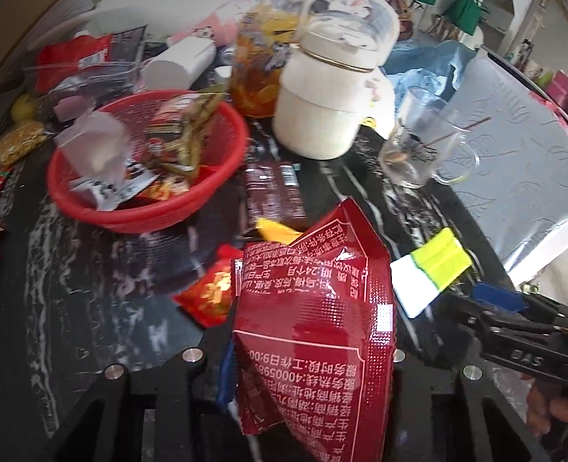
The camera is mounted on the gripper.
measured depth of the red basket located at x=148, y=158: 8.3 inches
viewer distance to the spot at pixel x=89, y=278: 6.7 inches
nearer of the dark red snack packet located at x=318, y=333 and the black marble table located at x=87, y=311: the dark red snack packet
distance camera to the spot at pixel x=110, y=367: 2.5 inches
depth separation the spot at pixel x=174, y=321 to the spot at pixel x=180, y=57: 5.3 inches
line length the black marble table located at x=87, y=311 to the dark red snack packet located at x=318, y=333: 7.2 inches
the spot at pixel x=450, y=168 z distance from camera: 20.7 inches
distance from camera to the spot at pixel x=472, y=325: 5.7 inches
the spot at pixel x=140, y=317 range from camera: 6.5 inches
